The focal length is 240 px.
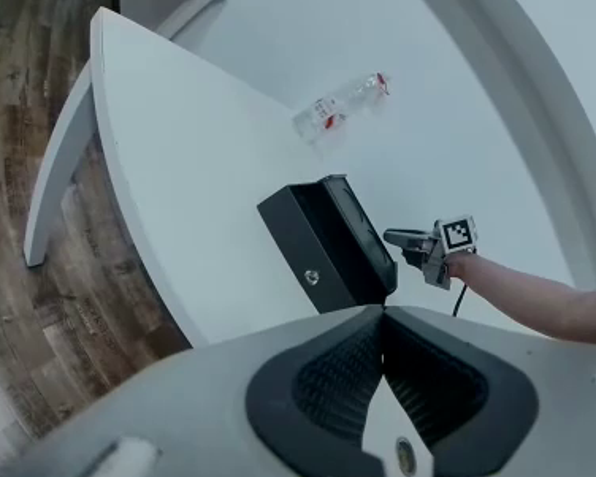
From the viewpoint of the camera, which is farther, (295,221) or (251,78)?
(251,78)

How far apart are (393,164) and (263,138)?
0.39m

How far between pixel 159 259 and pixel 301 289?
0.614 ft

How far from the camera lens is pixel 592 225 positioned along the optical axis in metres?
0.41

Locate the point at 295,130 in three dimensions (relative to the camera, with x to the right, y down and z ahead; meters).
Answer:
(-0.018, -0.299, 0.641)

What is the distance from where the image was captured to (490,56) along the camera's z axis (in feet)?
1.38

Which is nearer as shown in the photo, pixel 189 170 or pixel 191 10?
pixel 189 170

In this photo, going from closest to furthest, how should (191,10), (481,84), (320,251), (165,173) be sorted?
(165,173), (320,251), (481,84), (191,10)

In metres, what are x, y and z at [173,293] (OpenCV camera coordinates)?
(-0.102, 0.046, 0.200)

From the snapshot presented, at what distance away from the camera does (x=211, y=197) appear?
0.913 feet

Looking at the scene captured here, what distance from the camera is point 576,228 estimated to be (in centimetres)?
44.3

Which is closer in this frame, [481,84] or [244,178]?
[244,178]

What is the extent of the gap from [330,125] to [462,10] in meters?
0.58

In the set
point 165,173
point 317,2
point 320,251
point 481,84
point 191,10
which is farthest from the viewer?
point 191,10

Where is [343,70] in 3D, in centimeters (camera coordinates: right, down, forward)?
(11.1, -51.3, 61.6)

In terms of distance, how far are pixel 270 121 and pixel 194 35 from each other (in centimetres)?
73.0

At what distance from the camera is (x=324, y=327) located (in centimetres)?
9.5

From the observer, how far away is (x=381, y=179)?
2.176 ft

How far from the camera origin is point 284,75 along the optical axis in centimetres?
69.3

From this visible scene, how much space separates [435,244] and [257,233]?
0.35 m

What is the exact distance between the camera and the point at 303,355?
76 millimetres

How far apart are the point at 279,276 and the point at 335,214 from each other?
0.519 feet

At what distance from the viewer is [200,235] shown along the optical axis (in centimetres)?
24.4
